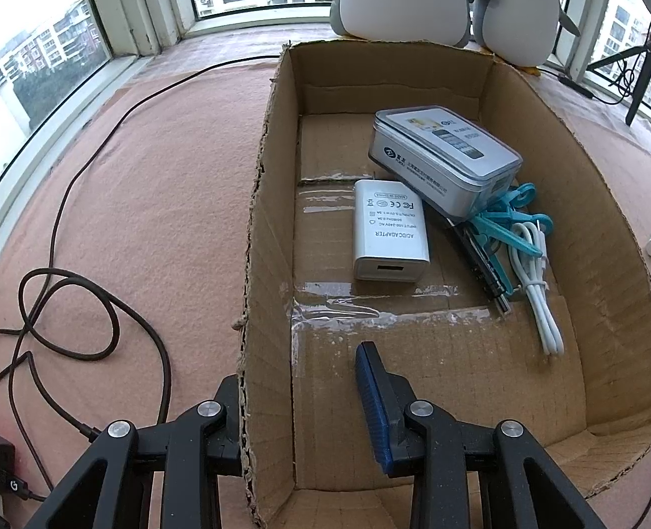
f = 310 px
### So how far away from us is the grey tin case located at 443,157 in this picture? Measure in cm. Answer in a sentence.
The grey tin case located at 443,157 is at a depth of 13.4cm.

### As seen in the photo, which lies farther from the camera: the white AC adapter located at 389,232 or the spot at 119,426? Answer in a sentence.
Of the white AC adapter located at 389,232 and the spot at 119,426, the one farther from the camera is the white AC adapter located at 389,232.

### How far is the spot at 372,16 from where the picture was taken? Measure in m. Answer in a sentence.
The spot at 372,16 sits 0.269m from the camera.

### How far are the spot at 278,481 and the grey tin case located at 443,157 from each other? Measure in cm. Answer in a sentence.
The grey tin case located at 443,157 lies at a distance from the spot at 278,481 of about 15.1cm.

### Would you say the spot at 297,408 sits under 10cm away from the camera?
No.

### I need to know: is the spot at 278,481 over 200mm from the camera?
No.

